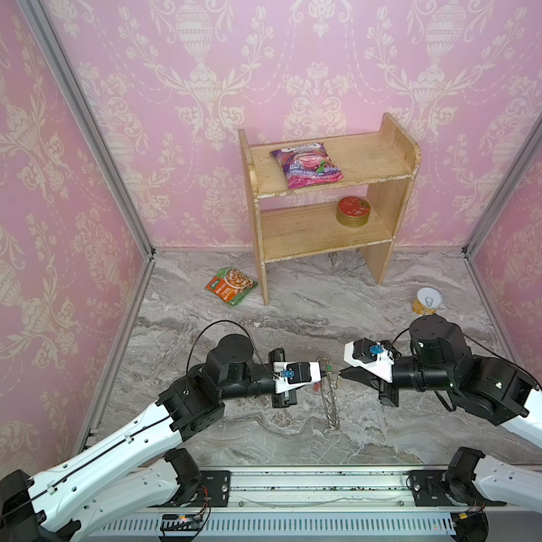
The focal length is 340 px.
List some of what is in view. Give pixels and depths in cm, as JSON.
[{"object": "wooden two-tier shelf", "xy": [388, 161], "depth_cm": 83.7}, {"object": "purple snack bag", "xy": [304, 165], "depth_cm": 77.0}, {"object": "round red-lid tin", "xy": [351, 212], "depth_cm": 98.9}, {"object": "green orange soup packet", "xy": [231, 285], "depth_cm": 110.7}]
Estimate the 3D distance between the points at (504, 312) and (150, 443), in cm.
108.0
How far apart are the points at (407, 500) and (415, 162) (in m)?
0.760
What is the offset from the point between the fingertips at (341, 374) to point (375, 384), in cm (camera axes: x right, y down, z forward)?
5.2, 0.4, -5.2
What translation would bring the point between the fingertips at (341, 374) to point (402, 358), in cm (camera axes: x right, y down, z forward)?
9.4, -4.6, -7.1
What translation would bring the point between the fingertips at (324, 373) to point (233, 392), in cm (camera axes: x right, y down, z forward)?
-15.9, 0.9, -8.3
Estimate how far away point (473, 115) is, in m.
0.896
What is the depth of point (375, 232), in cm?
98.9
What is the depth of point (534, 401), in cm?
45.1
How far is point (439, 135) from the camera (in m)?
0.942
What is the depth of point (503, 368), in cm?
47.9
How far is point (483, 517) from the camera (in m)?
0.712
